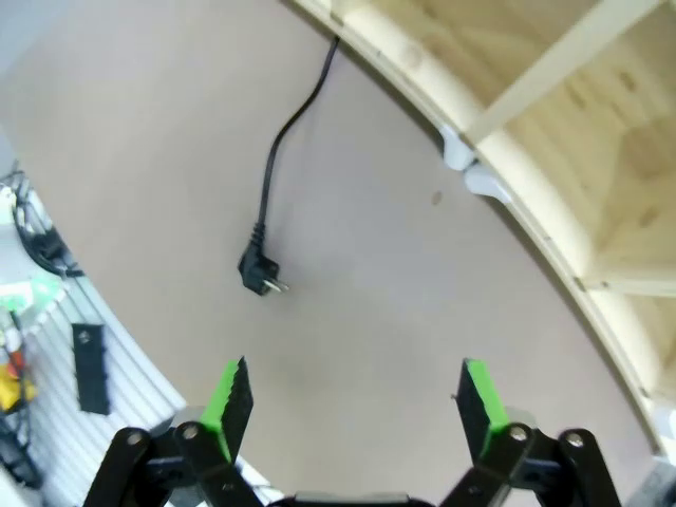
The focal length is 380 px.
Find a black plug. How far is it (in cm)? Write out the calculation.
Position in the image: (259, 269)
Opposite edges: (238, 269), (268, 258)
Apparent size = sqrt((268 - 238)^2 + (269 - 258)^2) = 32 px
True size ≈ 3.2 cm
Depth = focal length * true size / apparent size = 380 * 3.2 / 32 = 38.0 cm
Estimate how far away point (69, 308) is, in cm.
52.1
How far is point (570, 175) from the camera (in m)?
0.341
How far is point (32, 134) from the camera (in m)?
0.382
